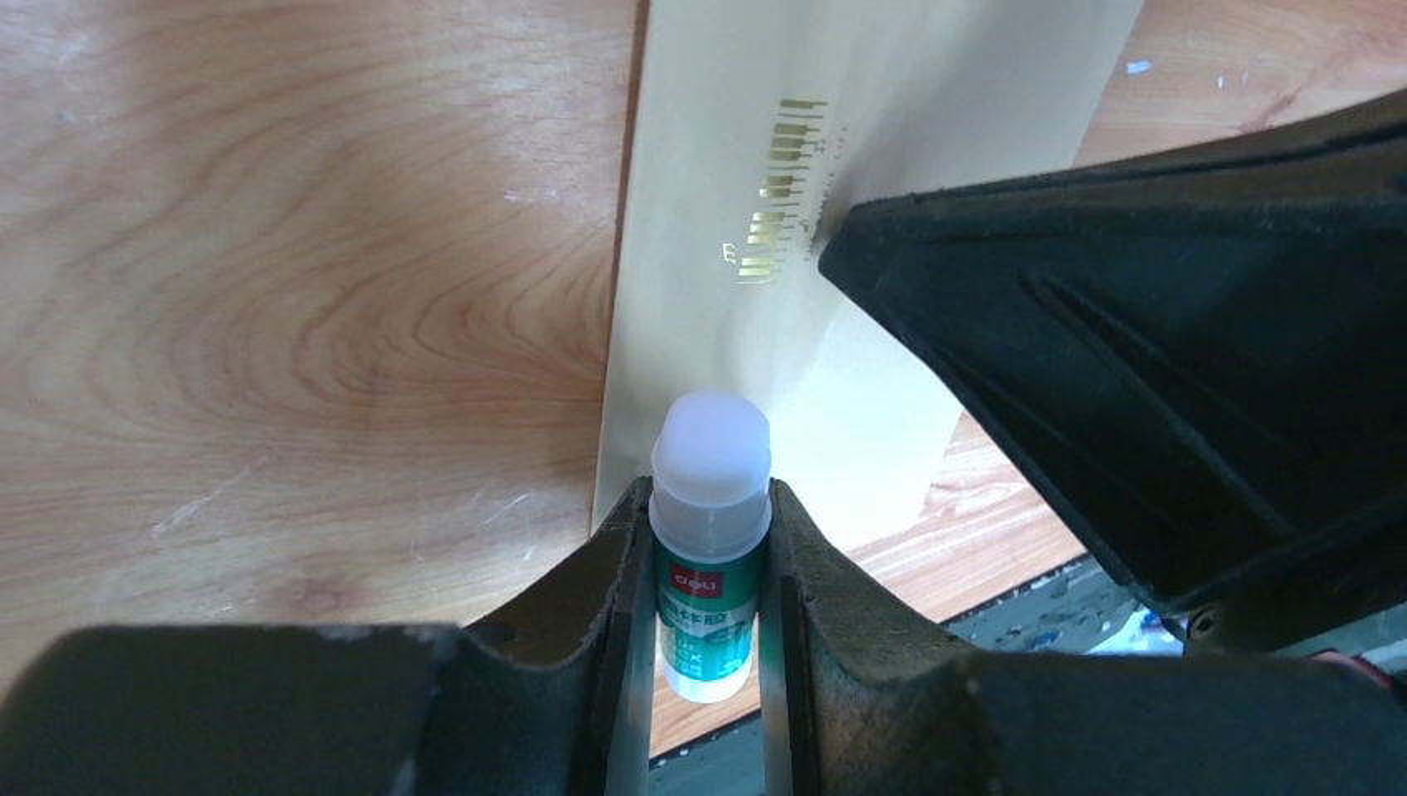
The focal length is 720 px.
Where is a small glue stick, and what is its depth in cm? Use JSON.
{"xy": [710, 460], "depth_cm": 9.9}
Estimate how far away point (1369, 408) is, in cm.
9.0
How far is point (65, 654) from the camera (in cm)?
3.2
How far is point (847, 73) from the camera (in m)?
0.118
